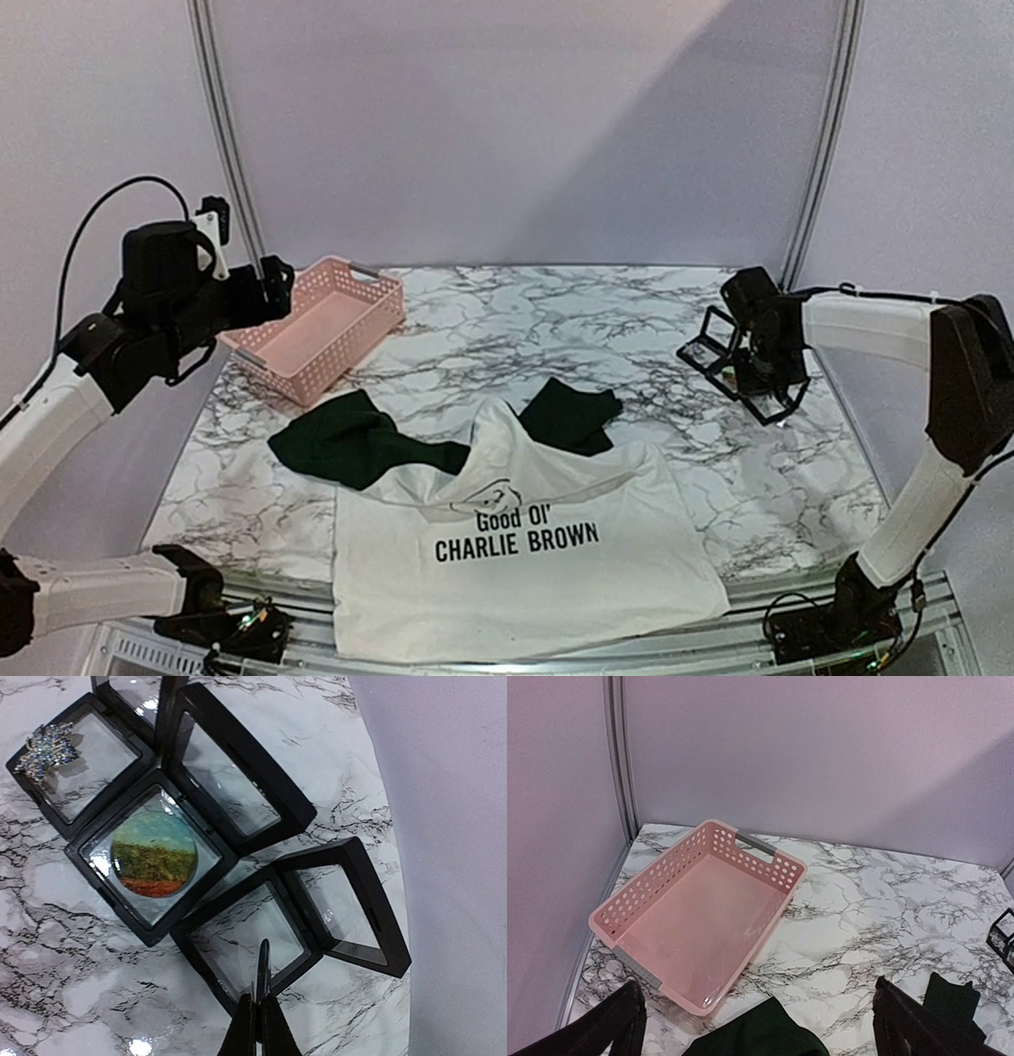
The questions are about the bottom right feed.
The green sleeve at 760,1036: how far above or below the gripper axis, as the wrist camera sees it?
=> Target offset 24.2 cm down.
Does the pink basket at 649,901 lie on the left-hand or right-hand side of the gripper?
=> Left for the pink basket at 649,901.
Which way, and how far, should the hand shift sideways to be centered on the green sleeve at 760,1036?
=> Best guess: 0.3 cm right.
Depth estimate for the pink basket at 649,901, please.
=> Depth: 42.8 cm.
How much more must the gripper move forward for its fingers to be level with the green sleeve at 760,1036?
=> 11.4 cm forward.
